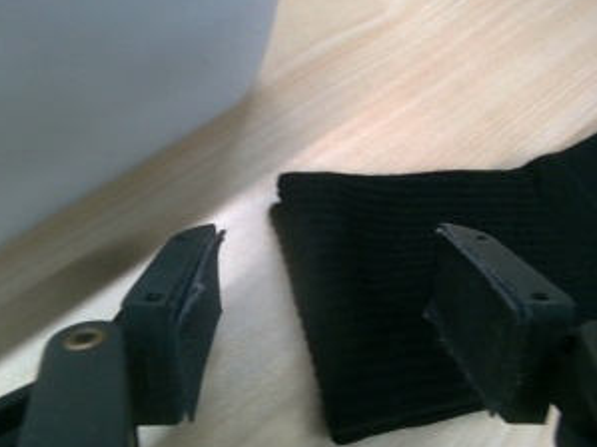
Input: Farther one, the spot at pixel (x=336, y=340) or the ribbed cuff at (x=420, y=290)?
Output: the ribbed cuff at (x=420, y=290)
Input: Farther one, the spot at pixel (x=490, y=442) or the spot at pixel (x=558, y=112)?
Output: the spot at pixel (x=558, y=112)
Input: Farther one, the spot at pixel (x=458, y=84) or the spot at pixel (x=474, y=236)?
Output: the spot at pixel (x=458, y=84)
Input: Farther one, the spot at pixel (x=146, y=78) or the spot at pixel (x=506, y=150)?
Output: the spot at pixel (x=506, y=150)
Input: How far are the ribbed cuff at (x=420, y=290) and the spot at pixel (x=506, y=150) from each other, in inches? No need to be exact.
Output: ~3 in
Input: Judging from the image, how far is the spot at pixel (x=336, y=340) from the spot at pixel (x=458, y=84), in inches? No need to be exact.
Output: ~5 in
